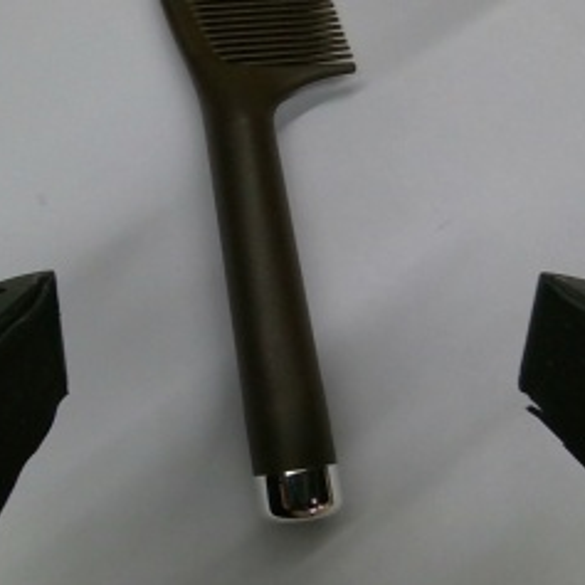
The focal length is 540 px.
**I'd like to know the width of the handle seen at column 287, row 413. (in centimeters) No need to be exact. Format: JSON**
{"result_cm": 2}

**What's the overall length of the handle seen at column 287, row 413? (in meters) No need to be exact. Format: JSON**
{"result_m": 0.09}

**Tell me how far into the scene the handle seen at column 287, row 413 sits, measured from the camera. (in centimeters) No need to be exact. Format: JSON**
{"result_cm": 12}

